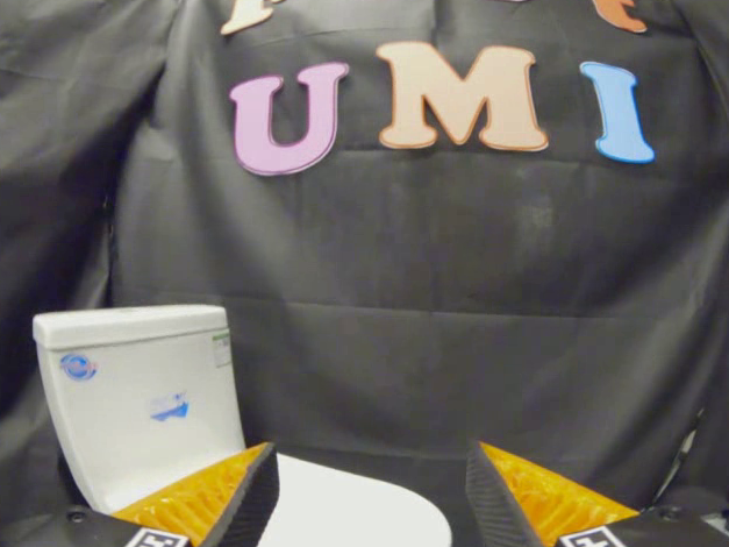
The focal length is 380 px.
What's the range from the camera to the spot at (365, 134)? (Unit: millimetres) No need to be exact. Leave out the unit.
758
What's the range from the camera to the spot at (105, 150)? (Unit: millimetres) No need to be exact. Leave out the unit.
744
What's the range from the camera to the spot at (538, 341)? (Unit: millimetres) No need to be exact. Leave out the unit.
739
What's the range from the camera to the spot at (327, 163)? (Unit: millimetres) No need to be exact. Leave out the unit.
783
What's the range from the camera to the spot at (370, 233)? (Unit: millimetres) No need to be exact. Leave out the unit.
778
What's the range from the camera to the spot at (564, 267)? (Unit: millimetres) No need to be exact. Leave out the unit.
725
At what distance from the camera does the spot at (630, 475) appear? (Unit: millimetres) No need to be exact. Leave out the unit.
680
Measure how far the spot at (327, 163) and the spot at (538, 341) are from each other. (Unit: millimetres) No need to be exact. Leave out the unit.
626
